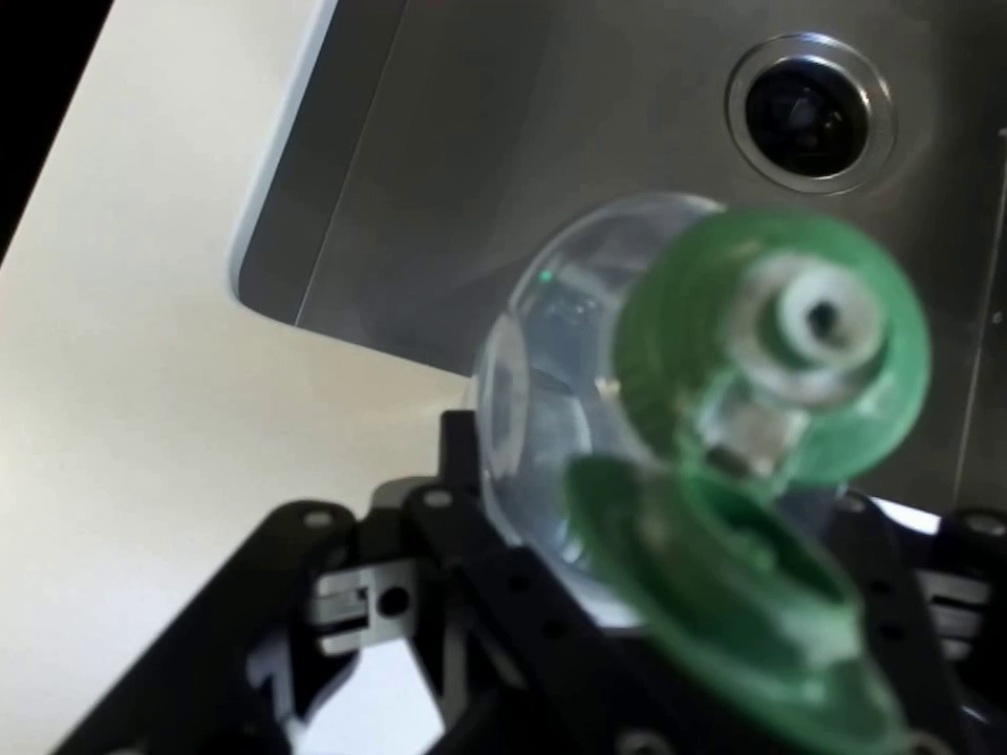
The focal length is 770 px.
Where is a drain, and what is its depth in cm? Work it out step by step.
Location: (807, 95)
Edge pixels: (727, 113), (893, 113)
Span in pixels = 893 - 727 = 166 px
Physical span ≈ 11.8 cm
Depth = focal length × physical span / span in pixels = 770 × 11.8 / 166 = 54.7 cm
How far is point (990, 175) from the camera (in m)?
0.52
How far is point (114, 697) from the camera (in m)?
0.08
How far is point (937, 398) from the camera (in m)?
0.49
